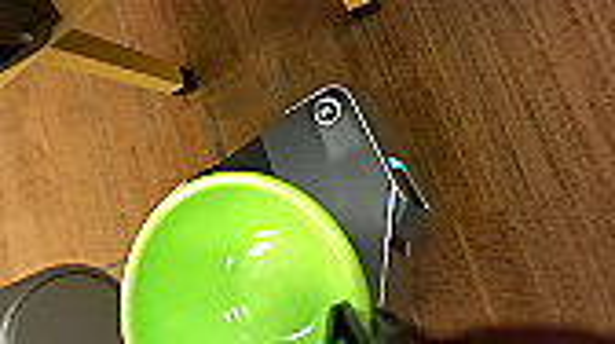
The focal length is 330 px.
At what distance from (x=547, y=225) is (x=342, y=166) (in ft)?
1.694

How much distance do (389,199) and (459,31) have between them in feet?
1.664

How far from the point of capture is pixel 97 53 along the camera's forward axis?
2.874 ft

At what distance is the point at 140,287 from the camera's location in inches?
5.96

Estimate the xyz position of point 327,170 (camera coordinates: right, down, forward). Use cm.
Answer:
(4.2, -0.3, 65.7)

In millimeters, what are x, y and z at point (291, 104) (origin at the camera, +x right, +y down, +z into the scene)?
(-48, -209, 1023)

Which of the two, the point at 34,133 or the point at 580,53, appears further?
the point at 34,133

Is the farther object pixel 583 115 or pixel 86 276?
pixel 583 115

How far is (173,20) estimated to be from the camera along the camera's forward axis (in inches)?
48.62

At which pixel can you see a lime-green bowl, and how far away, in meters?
[243, 265], 0.177 meters

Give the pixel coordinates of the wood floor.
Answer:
[514,137]

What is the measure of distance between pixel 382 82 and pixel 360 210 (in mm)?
435

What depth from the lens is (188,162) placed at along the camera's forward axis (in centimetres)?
122.8

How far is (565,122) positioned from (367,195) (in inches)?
19.82

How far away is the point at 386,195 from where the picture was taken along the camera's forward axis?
23.42 inches

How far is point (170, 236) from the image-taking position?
0.515 feet

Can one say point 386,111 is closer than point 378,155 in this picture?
No

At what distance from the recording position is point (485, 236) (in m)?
0.812

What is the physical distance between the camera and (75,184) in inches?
61.46
